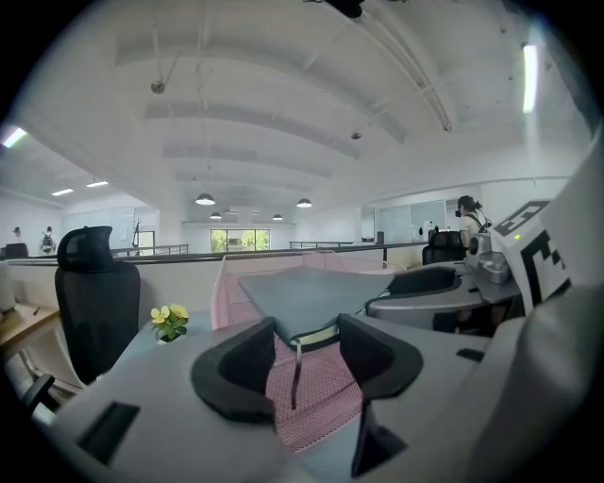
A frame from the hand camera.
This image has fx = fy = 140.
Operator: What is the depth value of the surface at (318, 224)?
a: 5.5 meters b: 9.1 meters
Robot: a
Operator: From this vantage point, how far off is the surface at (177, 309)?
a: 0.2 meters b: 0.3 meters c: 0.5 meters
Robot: b
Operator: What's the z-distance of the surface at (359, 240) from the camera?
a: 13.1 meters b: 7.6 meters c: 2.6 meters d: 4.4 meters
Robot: d
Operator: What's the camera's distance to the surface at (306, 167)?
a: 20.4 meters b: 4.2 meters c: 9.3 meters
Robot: b
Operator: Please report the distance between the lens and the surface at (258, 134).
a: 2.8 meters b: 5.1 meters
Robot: a
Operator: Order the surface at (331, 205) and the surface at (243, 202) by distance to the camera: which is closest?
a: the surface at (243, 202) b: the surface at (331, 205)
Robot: b
